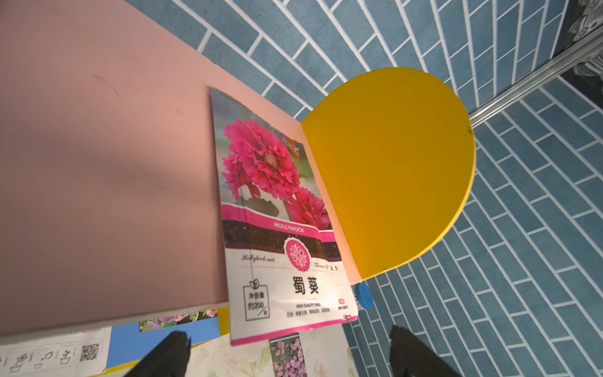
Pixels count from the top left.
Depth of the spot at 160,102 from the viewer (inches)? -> 5.5in.
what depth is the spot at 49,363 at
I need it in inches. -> 7.8in.
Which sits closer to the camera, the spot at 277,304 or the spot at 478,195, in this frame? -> The spot at 277,304.
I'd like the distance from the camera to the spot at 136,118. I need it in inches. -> 4.8in.
